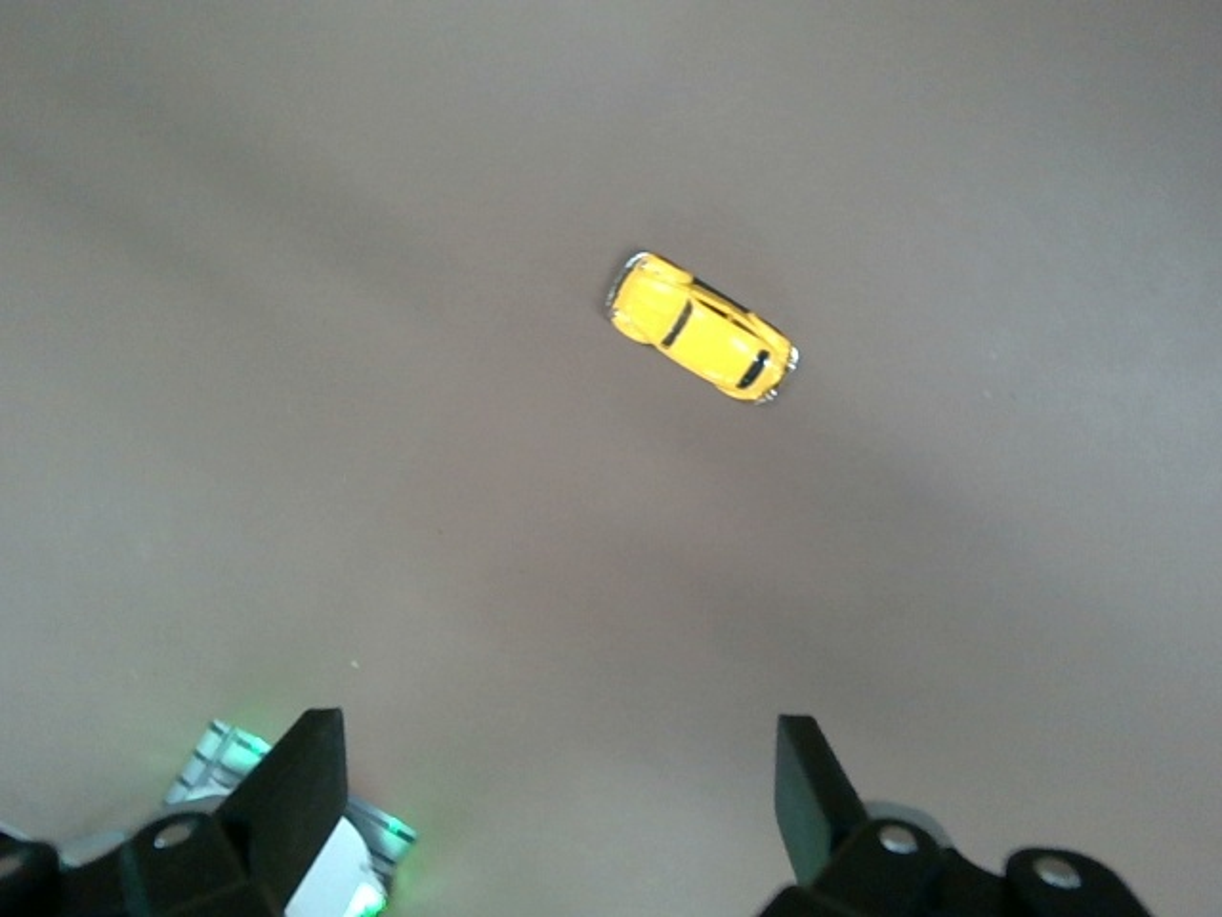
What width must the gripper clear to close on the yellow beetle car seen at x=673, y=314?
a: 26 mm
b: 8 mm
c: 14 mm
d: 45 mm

d

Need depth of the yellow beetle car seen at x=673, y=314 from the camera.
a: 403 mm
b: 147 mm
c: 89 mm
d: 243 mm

a

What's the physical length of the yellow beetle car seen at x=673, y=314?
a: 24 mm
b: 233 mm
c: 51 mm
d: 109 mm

d

